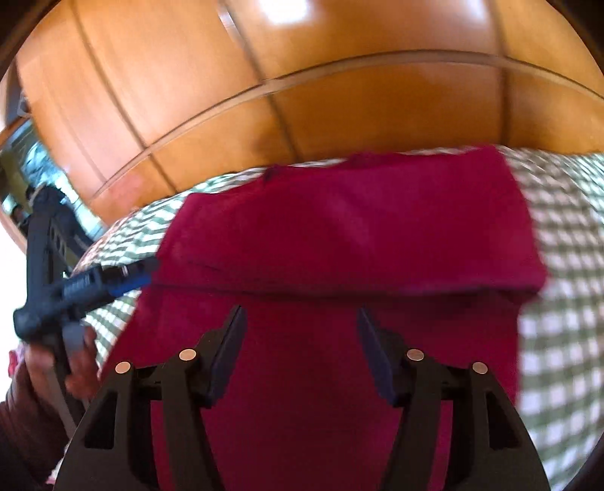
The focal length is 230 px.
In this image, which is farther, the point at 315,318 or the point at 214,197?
the point at 214,197

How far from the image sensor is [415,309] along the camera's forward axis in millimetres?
152

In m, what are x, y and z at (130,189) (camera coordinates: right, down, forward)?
(-0.611, -0.221, 0.636)

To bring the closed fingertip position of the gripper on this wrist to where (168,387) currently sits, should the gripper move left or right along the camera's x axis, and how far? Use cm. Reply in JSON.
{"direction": "left", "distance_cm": 4.3}

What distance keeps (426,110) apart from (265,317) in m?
0.37

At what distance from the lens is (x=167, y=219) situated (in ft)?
1.37

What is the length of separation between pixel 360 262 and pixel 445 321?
79 millimetres

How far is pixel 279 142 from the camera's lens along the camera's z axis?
1.344ft

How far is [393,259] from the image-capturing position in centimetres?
16.6

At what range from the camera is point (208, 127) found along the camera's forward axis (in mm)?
408

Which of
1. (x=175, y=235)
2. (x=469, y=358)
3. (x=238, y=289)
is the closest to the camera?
(x=469, y=358)

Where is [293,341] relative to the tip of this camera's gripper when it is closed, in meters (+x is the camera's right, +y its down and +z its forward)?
(-0.009, 0.032, 0.041)

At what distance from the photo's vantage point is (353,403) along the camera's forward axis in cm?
12.5

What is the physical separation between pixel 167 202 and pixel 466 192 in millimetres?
620

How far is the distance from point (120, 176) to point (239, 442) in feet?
2.77

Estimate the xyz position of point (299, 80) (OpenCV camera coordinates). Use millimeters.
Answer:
(-7, -277, 303)

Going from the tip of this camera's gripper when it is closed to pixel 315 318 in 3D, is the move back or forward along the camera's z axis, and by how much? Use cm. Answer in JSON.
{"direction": "forward", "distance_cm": 4.7}

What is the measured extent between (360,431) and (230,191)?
1.113ft

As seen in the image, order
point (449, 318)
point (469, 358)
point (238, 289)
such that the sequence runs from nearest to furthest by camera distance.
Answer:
point (469, 358) < point (449, 318) < point (238, 289)

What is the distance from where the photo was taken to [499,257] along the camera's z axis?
0.13 m

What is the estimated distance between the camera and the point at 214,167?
19.46 inches

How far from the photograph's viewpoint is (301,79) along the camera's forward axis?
30.1 centimetres

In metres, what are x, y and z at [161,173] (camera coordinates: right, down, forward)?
(-0.405, -0.224, 0.547)

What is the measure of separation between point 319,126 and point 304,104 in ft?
0.16

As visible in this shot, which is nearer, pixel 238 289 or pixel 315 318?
pixel 315 318

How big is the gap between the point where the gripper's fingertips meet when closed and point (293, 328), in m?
0.05
